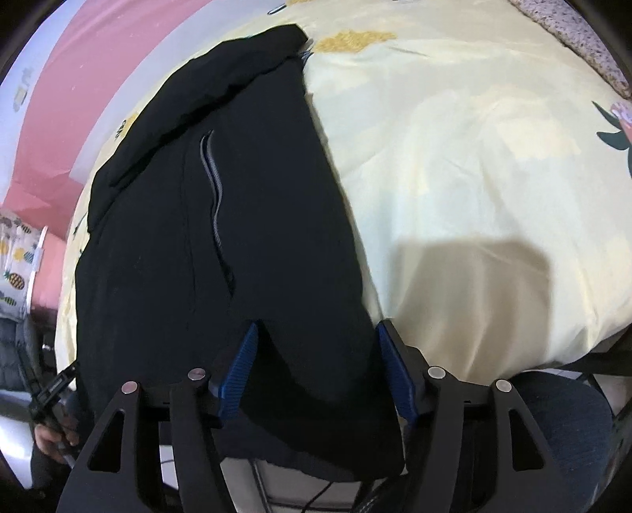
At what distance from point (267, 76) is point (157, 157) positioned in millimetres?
180

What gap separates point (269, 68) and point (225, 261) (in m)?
0.239

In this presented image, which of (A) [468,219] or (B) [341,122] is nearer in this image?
(A) [468,219]

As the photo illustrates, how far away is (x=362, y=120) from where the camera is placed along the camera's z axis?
0.545ft

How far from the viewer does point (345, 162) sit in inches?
6.36

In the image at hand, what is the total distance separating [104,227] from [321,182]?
355 mm

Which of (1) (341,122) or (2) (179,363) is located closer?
(2) (179,363)

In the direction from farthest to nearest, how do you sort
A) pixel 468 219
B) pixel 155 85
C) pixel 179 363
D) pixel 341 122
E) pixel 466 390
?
pixel 155 85
pixel 341 122
pixel 179 363
pixel 468 219
pixel 466 390

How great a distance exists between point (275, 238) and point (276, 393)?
8.9 centimetres

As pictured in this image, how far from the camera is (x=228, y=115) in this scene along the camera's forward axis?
20.2cm

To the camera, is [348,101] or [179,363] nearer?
[179,363]

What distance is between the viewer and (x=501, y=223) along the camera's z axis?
0.103 metres

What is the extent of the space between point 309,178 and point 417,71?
0.527 ft

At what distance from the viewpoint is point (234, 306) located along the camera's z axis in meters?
0.143

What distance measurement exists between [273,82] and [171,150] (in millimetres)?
151

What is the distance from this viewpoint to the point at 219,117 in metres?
0.212

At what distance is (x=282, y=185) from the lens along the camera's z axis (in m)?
0.154

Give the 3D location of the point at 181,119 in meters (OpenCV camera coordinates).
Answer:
(-0.169, -0.189, 0.238)

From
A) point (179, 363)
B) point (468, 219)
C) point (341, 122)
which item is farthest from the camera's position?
point (341, 122)

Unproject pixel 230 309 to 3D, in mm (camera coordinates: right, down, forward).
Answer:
(-51, 27, 144)

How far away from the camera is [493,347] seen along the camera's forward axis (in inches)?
3.59

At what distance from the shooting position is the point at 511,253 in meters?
0.097

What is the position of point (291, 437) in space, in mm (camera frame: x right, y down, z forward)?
(-12, 95, 113)
